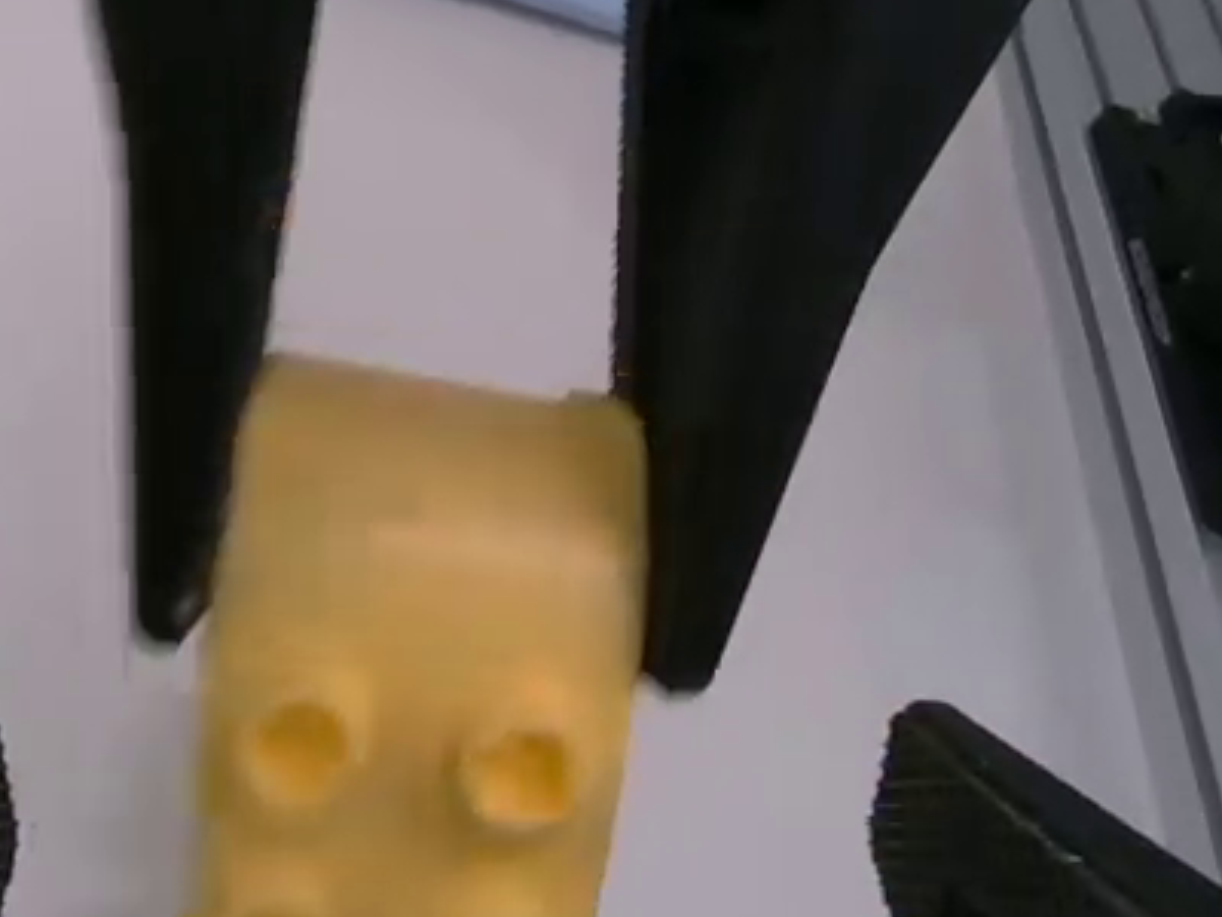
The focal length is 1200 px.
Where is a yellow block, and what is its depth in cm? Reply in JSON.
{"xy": [426, 594], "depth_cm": 8.6}
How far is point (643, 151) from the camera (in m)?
0.112
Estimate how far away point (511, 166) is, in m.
0.452
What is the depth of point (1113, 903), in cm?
6.7
